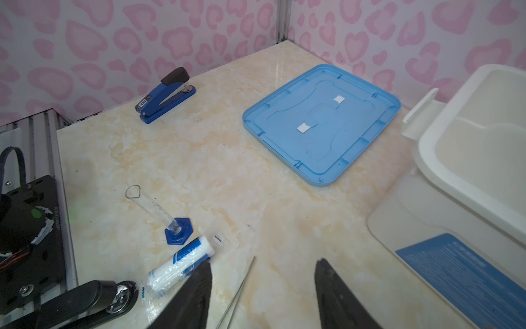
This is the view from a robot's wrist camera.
If I widen the canvas only on the side opposite where the blue lid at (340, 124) lies relative to the gripper, do I extend the right or left edge? Left
Suppose a camera move to centre the white bin at (448, 221) is too large. Which side of centre will the white bin at (448, 221) end up on, right or left? Left
Is the white bin at (448, 221) neither left of the centre nor in the exact middle of the photo? Yes
